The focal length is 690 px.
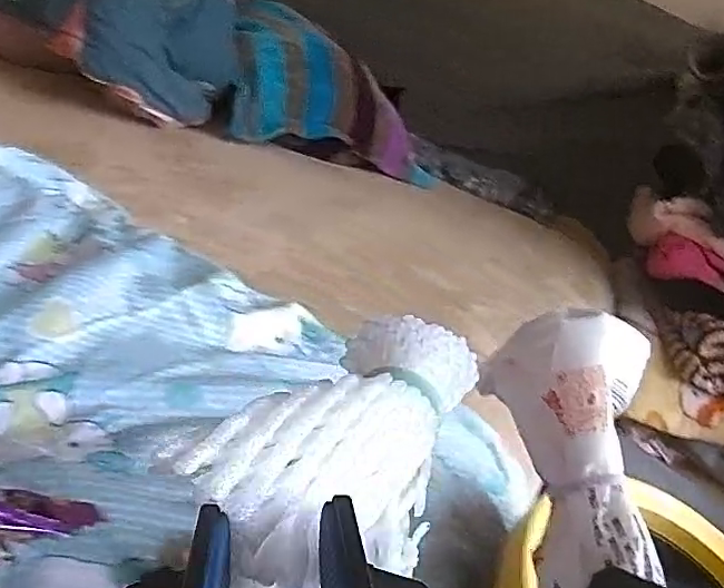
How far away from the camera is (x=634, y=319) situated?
114.0 centimetres

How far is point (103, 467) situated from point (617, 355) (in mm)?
262

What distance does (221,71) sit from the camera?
117.2 centimetres

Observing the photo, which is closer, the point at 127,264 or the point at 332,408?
the point at 332,408

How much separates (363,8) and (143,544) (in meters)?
1.707

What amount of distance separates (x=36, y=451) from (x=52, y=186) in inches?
15.51

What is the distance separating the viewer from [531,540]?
0.322m

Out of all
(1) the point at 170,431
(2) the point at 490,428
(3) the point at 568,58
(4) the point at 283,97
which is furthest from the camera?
(3) the point at 568,58

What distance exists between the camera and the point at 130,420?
1.240 ft

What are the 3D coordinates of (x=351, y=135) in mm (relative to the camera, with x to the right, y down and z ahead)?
(-15, -291, 1238)

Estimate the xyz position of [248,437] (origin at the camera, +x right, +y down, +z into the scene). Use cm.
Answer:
(-2.6, 3.3, 15.4)

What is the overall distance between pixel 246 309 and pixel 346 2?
1.475 metres

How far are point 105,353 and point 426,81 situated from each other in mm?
1452

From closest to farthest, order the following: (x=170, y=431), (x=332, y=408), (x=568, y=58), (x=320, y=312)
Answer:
1. (x=332, y=408)
2. (x=170, y=431)
3. (x=320, y=312)
4. (x=568, y=58)

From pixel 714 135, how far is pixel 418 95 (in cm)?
83.2

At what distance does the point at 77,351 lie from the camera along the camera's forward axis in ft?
1.317

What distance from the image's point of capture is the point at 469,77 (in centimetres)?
166.1

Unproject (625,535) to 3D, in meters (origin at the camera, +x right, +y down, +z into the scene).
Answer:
(0.103, 0.088, 0.236)

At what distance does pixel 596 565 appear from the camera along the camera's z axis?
233 millimetres

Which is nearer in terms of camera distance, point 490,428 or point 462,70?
point 490,428

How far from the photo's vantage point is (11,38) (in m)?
1.269

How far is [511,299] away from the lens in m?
0.884

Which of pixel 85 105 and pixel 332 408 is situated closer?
pixel 332 408
